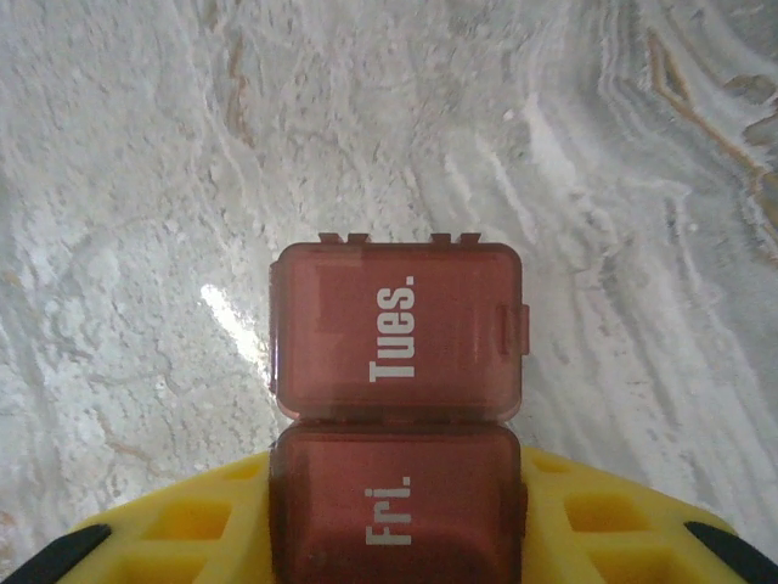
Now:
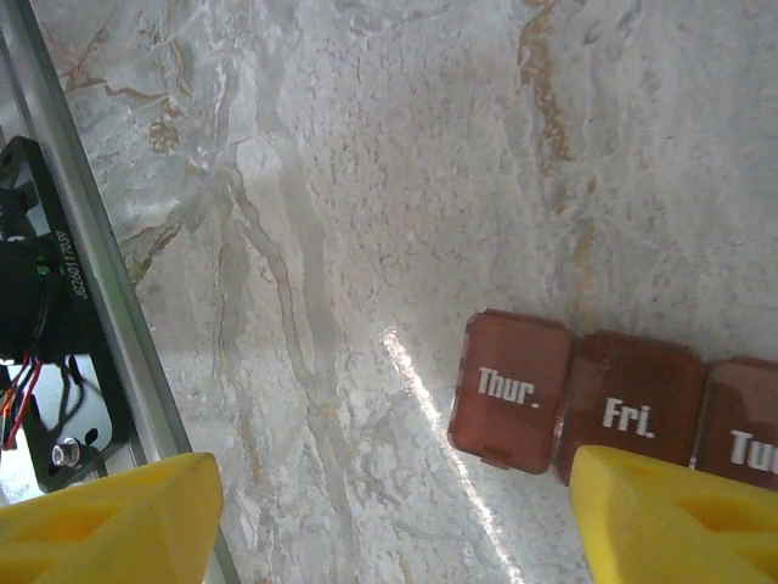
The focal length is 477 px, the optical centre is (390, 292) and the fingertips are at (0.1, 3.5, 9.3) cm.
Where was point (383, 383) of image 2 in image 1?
[63, 234]
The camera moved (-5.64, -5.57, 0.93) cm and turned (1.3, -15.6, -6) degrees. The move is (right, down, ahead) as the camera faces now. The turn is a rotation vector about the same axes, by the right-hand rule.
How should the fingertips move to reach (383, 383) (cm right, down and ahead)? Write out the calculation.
Match in image 1: (63, 234)
Lens distortion: small
With the camera's turn undone = (63, 234) rotated by (-1.3, 15.6, 6) degrees = (234, 228)
Parallax in y = 228 - 383 = -155 px
Pixels from centre = 228 - 292 = -64 px
Depth = (focal length * move down - pixels from centre * move ahead) / parallax = (477 * (-5.57) - (-64) * 0.93) / (-155) = (-2656.89 - (-59.52)) / (-155) = -2597.37 / (-155) = 16.8 cm
Right of the camera = (x - centre x) * depth / focal length = (383 - 390) * 16.8 / 477 = -0.2 cm
Down from the camera = (y - centre y) * depth / focal length = (383 - 292) * 16.8 / 477 = 3.2 cm
From the fingertips = (right, down, depth) - fingertips = (-0.2, 3.2, 16.8) - (0.1, 3.5, 9.3) = (-0.3, -0.3, 7.5) cm
Would closing now pinch that exact spot? no
